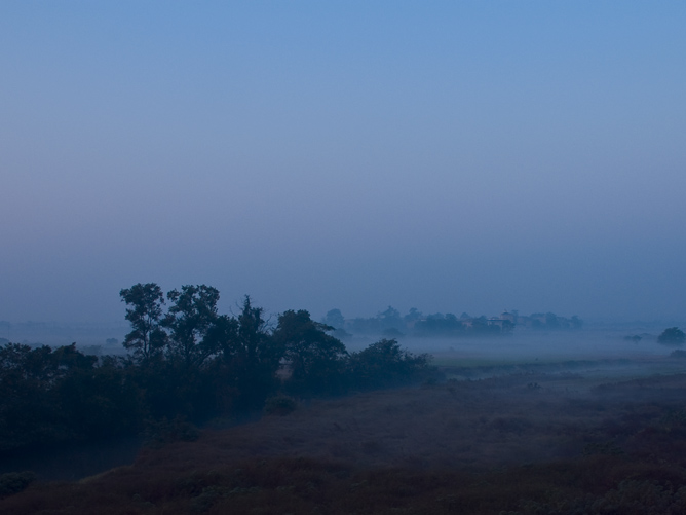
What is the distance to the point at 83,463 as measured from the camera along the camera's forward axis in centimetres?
2660

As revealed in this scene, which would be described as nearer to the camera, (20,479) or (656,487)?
(656,487)

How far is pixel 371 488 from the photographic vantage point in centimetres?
1515

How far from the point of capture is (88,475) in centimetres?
2427

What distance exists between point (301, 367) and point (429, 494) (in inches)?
1286

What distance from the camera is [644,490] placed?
1279cm

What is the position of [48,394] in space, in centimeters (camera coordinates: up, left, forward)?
(-650, 1398, 2823)

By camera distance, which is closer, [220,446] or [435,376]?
[220,446]

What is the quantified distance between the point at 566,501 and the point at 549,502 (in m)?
0.32

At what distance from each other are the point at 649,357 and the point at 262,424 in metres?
63.6

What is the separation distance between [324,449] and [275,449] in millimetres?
2115

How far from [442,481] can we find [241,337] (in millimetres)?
28160

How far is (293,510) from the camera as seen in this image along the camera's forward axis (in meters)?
13.4

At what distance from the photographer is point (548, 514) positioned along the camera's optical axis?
11984 millimetres

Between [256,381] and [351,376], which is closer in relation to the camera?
[256,381]

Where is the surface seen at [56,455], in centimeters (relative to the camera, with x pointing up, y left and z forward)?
(-897, 1293, 2688)

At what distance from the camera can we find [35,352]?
28811mm

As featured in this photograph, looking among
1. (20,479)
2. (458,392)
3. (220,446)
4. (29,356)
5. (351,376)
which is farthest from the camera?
(351,376)

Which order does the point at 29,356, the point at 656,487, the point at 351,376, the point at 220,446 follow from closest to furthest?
the point at 656,487 → the point at 220,446 → the point at 29,356 → the point at 351,376

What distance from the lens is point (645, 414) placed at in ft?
92.4

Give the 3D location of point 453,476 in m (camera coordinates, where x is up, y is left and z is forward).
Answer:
(-5.89, -2.95, 16.46)

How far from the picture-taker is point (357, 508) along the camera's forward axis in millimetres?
13603

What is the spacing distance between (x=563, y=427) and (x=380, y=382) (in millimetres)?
26277
